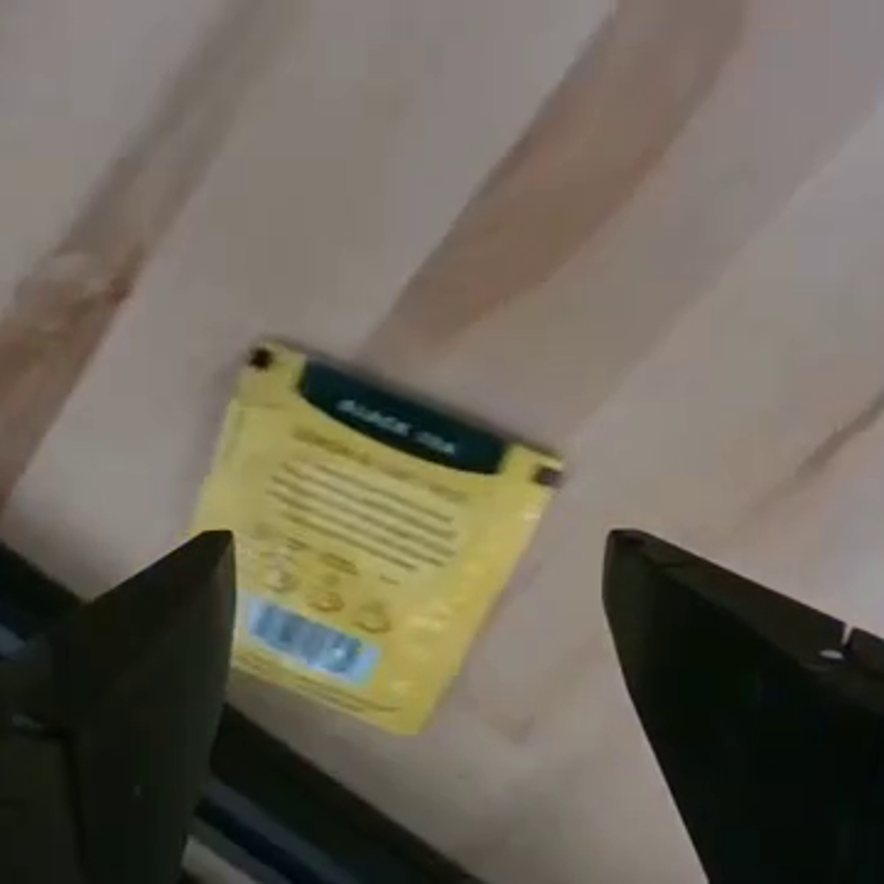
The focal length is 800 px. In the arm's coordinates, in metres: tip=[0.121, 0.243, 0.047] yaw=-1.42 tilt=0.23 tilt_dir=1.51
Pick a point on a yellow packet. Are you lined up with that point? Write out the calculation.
Yellow packet: at (379, 502)
Spot straight below the gripper: (471, 456)
Error right in the picture ~ -0.018 m
Error up in the picture ~ -0.011 m
Picture right, in the arm's axes = (cos(yaw), sin(yaw)) = (cos(-1.42), sin(-1.42)) = (0.150, -0.989)
Picture up, in the arm's axes = (-sin(yaw), cos(yaw)) = (0.989, 0.150)
Move = error right * picture right + error up * picture up = -0.018 * (0.150, -0.989) + (-0.011) * (0.989, 0.150) = (-0.014, 0.016) m
Goal = tip + move = (0.121, 0.243) + (-0.014, 0.016) = (0.107, 0.259) m
Length of the move = sqrt((-0.014)**2 + 0.016**2) = 0.021 m
Lined up (within 0.02 m)? 0.021 >= 0.02, so no
